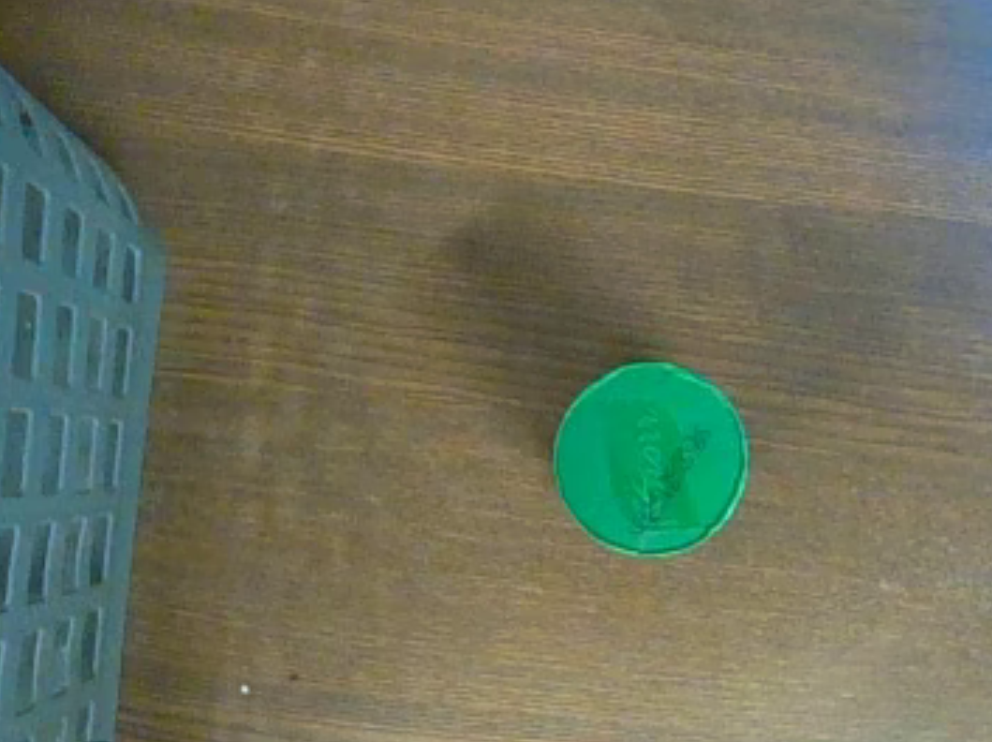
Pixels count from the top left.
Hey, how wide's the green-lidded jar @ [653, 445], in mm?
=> 65 mm
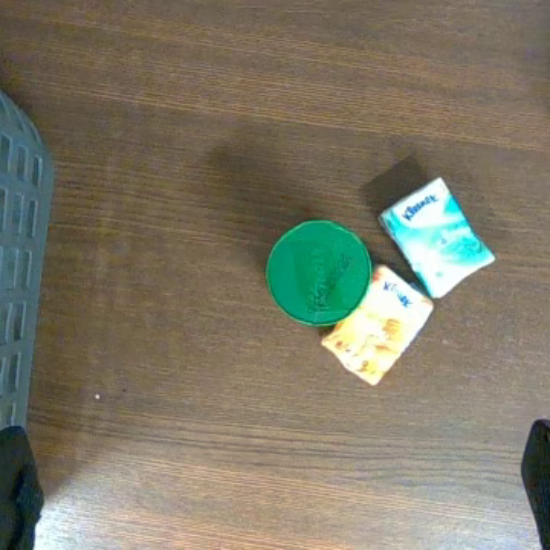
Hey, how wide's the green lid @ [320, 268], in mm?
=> 64 mm
